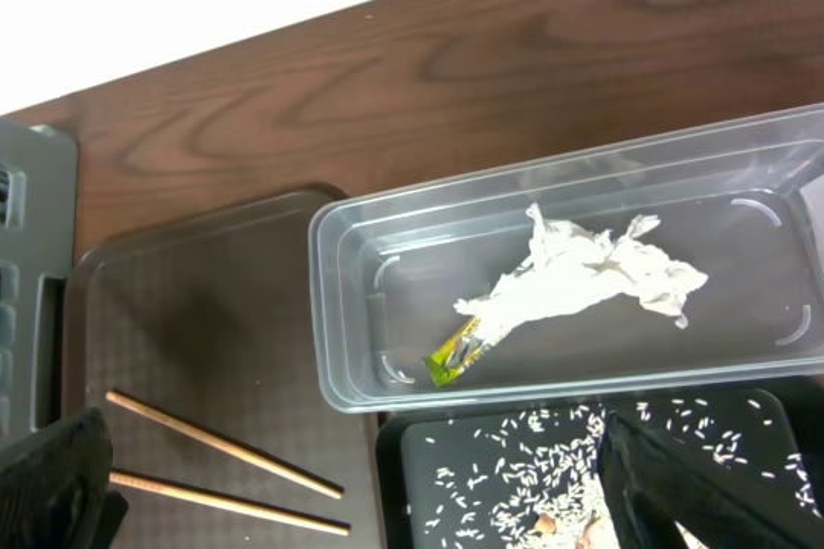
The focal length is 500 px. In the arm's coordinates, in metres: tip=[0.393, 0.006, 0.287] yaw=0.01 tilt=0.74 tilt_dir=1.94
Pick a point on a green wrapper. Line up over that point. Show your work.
Green wrapper: pixel (458, 354)
Where the gripper would land: (472, 414)
Error right in the picture ≈ -0.005 m
Error up in the picture ≈ 0.041 m
Picture right, in the arm's axes = (cos(yaw), sin(yaw)) = (cos(0.01), sin(0.01)) = (1.000, 0.010)
Picture up, in the arm's axes = (-sin(yaw), cos(yaw)) = (-0.010, 1.000)
Move = error right × picture right + error up × picture up = -0.005 × (1.000, 0.010) + 0.041 × (-0.010, 1.000) = (-0.005, 0.041) m
Goal = tip + move = (0.393, 0.006) + (-0.005, 0.041) = (0.388, 0.047) m
Distance to move = √((-0.005)² + 0.041²) = 0.041 m
Lined up to begin with (within 0.02 m)? 0.041 ≥ 0.02, so no
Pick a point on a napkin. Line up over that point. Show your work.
Napkin: pixel (582, 272)
Where the gripper would land: (472, 414)
Error right in the picture ≈ 0.077 m
Error up in the picture ≈ 0.089 m
Picture right, in the arm's axes = (cos(yaw), sin(yaw)) = (cos(0.01), sin(0.01)) = (1.000, 0.010)
Picture up, in the arm's axes = (-sin(yaw), cos(yaw)) = (-0.010, 1.000)
Move = error right × picture right + error up × picture up = 0.077 × (1.000, 0.010) + 0.089 × (-0.010, 1.000) = (0.076, 0.090) m
Goal = tip + move = (0.393, 0.006) + (0.076, 0.090) = (0.469, 0.096) m
Distance to move = √(0.076² + 0.090²) = 0.118 m
Lined up to begin with (within 0.02 m)? 0.118 ≥ 0.02, so no
